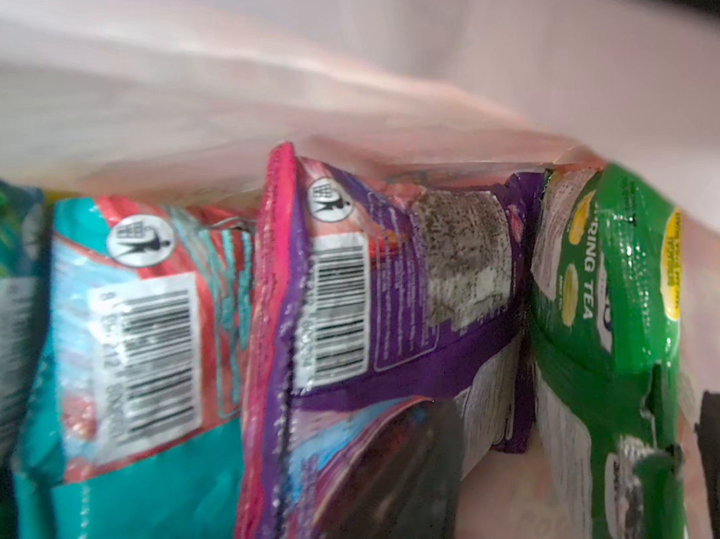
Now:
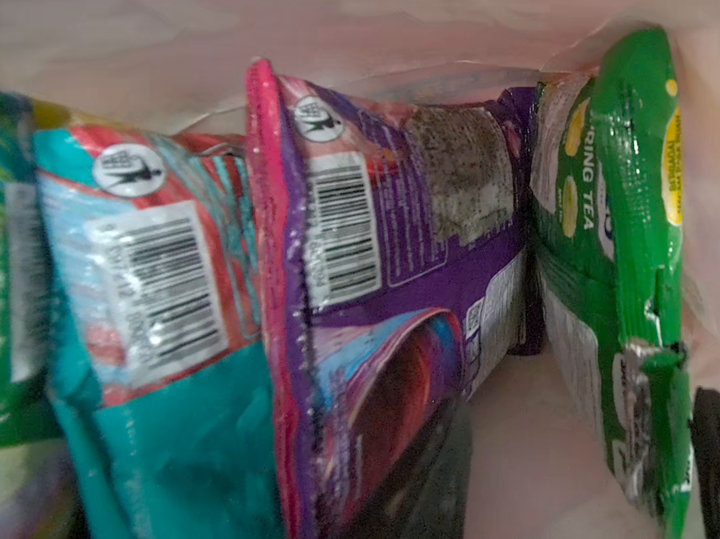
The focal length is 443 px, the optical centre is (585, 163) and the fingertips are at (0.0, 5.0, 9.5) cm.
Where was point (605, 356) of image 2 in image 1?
[597, 456]
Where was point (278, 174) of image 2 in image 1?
[283, 251]
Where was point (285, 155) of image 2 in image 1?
[293, 233]
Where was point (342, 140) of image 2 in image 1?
[349, 221]
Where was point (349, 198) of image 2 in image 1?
[348, 278]
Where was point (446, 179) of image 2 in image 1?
[444, 262]
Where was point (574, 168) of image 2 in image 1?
[576, 256]
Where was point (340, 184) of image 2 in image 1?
[341, 264]
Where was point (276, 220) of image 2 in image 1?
[275, 295]
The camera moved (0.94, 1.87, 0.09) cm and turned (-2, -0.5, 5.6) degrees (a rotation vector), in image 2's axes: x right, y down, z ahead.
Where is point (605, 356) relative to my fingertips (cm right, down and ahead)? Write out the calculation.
Match in image 1: (597, 456)
Lens distortion: small
Without the rotation = (597, 456) rotated by (2, 0.5, -5.6) degrees = (628, 432)
Shift in y = 432 - 356 = 76 px
Pixels from centre = 432 - 163 = 269 px
Depth = (focal length * move down - pixels from centre * move ahead) / shift = (443 * 1.87 - 269 * 0.09) / 76 = (828.41 - 24.21) / 76 = 804.2 / 76 = 10.6 cm
Right of the camera ≈ 0.5 cm
Down from the camera ≈ 4.3 cm
From the fingertips = (right, down, depth) - fingertips = (0.5, 4.3, 10.6) - (0.0, 5.0, 9.5) = (0.5, -0.7, 1.1) cm
Between the fingers? maybe
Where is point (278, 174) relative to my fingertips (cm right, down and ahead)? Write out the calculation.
Match in image 1: (283, 251)
Lens distortion: small
Without the rotation = (283, 251) rotated by (2, 0.5, -5.6) degrees = (300, 263)
Shift in y = 263 - 174 = 89 px
Pixels from centre = 263 - 163 = 100 px
Depth = (focal length * move down - pixels from centre * move ahead) / shift = (443 * 1.87 - 100 * 0.09) / 89 = (828.41 - 9) / 89 = 819.41 / 89 = 9.2 cm
Right of the camera = (x - centre x) * depth / focal length = (278 - 585) * 9.2 / 443 = -6.4 cm
Down from the camera = (y - centre y) * depth / focal length = (174 - 163) * 9.2 / 443 = 0.2 cm
From the fingertips = (right, down, depth) - fingertips = (-6.4, 0.2, 9.2) - (0.0, 5.0, 9.5) = (-6.4, -4.8, -0.3) cm
Between the fingers? no
